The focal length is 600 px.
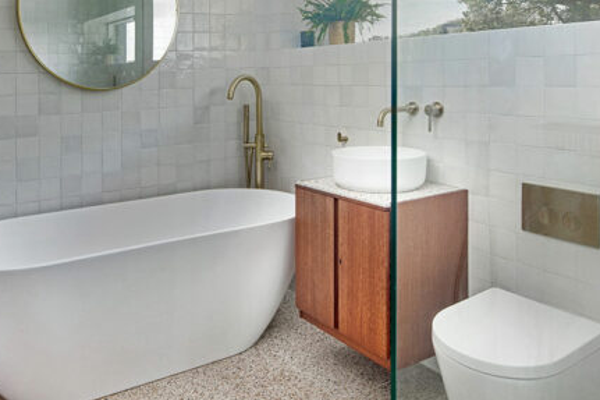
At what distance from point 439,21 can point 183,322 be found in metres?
1.95

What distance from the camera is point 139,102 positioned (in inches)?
125

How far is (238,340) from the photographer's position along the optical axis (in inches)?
111

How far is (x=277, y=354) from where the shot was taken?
2.88 meters

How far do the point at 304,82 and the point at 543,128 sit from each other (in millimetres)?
2507

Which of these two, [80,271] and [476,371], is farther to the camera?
[80,271]

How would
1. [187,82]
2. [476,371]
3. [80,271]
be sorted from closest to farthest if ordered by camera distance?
[476,371] → [80,271] → [187,82]

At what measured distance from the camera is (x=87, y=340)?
90.1 inches

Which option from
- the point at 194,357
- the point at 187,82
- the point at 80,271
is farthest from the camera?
the point at 187,82

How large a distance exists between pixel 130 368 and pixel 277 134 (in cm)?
163

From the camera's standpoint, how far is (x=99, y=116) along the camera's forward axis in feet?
10.1

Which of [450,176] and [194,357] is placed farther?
[194,357]

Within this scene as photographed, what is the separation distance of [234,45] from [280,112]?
486 mm

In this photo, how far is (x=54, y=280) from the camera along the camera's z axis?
2.15 meters

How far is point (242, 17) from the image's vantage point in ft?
11.4

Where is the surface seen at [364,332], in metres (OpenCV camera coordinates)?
(0.25, 0.54, 2.53)

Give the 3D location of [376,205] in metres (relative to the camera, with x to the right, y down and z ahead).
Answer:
(0.30, 0.02, 2.41)

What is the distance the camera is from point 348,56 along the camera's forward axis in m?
3.05

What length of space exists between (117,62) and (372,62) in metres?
1.34

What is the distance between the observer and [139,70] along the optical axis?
3.14 m

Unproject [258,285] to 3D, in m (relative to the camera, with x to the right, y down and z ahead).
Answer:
(-0.20, 0.39, 2.79)

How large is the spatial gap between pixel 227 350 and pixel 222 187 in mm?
1107

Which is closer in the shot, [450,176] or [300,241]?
[450,176]
